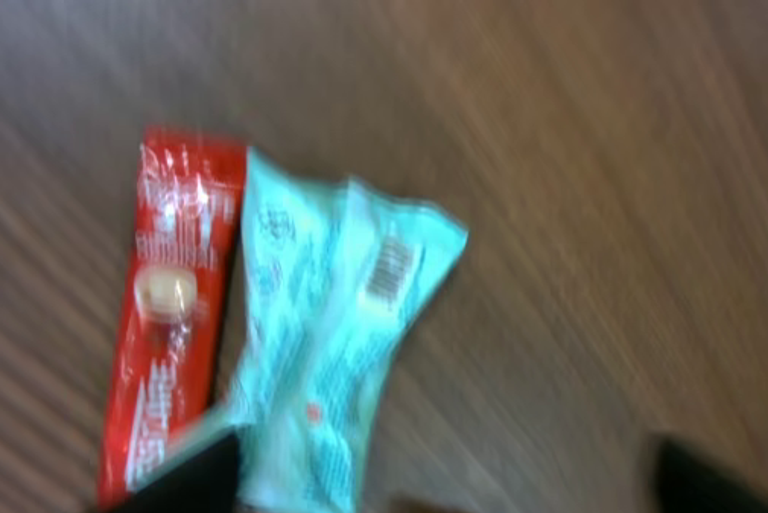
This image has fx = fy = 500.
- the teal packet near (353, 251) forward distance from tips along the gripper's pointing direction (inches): 3.5
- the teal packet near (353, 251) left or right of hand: left
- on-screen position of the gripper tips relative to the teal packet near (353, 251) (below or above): below
